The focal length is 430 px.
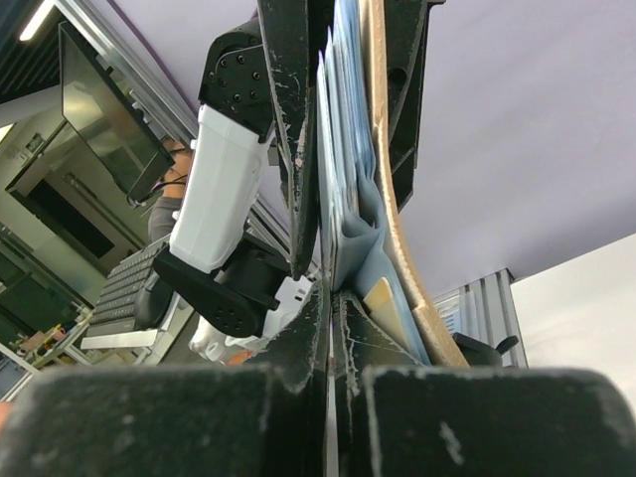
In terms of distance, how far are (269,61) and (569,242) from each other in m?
0.666

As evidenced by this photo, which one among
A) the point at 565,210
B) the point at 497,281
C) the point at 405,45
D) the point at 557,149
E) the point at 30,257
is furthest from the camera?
the point at 30,257

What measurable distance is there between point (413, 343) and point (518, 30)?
0.570 m

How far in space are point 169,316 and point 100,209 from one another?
5.058 meters

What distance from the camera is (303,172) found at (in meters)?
0.159

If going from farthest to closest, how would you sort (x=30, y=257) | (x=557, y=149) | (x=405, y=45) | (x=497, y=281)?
(x=30, y=257) > (x=497, y=281) > (x=557, y=149) > (x=405, y=45)

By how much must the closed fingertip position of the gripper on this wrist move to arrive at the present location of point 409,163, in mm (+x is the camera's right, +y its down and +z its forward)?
(39, -53, 56)

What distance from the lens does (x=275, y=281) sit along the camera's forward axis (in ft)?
1.496

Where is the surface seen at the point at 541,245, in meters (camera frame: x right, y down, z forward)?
(0.369, 0.012, 0.692)

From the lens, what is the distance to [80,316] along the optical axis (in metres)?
4.667

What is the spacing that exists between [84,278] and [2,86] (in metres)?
2.173

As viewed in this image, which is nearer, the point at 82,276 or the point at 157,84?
the point at 157,84

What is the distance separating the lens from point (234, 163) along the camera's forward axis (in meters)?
0.340

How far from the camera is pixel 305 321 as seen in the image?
104 mm

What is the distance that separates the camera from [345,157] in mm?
124

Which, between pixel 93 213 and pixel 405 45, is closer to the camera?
pixel 405 45

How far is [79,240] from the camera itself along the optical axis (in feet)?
16.687

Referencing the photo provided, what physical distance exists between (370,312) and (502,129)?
0.575 m

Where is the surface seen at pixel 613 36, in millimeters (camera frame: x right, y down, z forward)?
(366, -251, 512)

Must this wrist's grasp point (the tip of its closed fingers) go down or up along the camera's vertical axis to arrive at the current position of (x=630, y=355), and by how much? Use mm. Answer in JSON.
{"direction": "down", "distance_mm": 117}

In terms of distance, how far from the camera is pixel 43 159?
484.8cm

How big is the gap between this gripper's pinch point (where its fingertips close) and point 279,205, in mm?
622

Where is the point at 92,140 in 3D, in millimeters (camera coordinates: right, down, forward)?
(-385, -168, 751)

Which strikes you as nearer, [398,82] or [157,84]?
[398,82]

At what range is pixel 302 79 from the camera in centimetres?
16.5

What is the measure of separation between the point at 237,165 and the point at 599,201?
56.8cm

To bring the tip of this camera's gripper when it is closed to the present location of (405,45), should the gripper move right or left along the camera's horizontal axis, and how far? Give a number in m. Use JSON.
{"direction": "right", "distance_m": 0.029}
